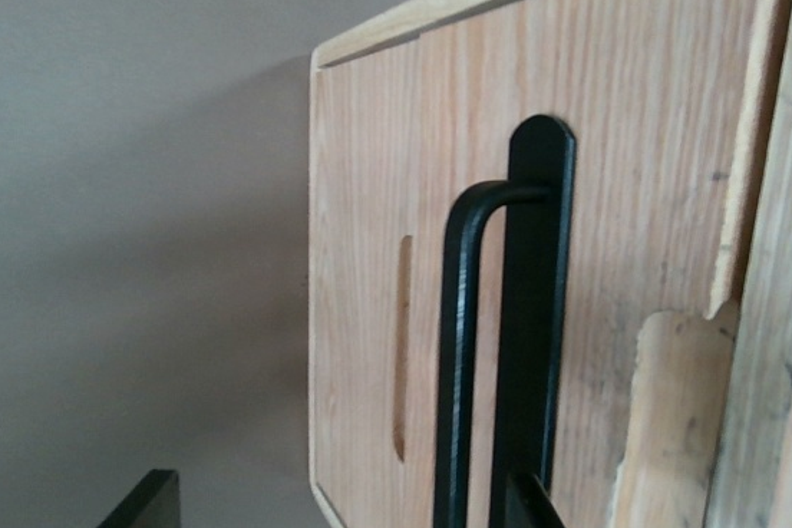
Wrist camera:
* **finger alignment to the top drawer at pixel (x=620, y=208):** 82 mm to the right, 71 mm up
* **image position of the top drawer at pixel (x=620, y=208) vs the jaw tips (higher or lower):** higher
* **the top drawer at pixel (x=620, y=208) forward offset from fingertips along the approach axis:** 9 mm
